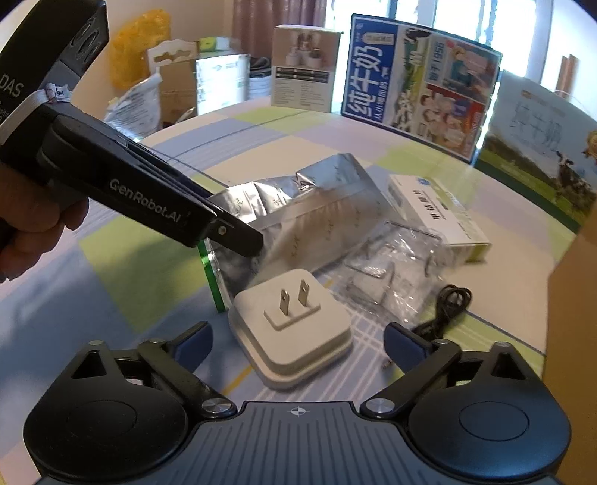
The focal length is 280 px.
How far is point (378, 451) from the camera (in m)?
0.043
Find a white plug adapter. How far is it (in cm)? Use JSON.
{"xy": [295, 325], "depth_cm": 15.1}
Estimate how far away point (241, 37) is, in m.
1.418
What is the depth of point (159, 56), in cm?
101.0
